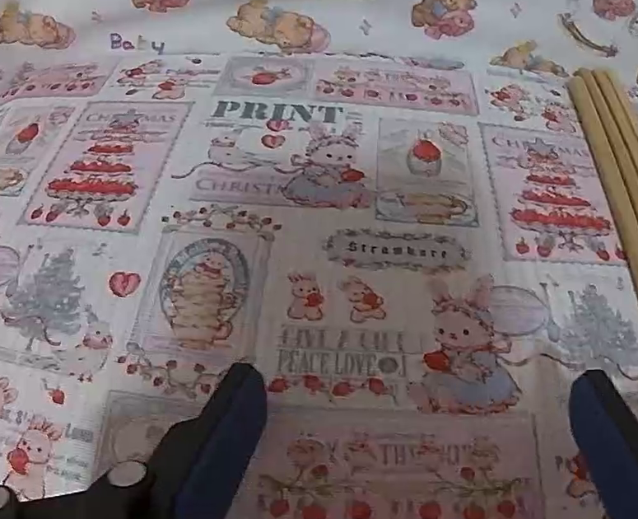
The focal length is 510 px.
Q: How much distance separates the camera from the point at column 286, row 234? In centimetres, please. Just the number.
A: 16
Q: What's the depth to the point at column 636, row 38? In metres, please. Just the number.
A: 0.20
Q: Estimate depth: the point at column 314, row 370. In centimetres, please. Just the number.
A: 13
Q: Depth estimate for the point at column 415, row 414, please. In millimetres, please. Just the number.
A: 126
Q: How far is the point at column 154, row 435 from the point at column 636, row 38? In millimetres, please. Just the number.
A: 271
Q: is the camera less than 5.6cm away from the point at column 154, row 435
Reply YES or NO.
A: NO
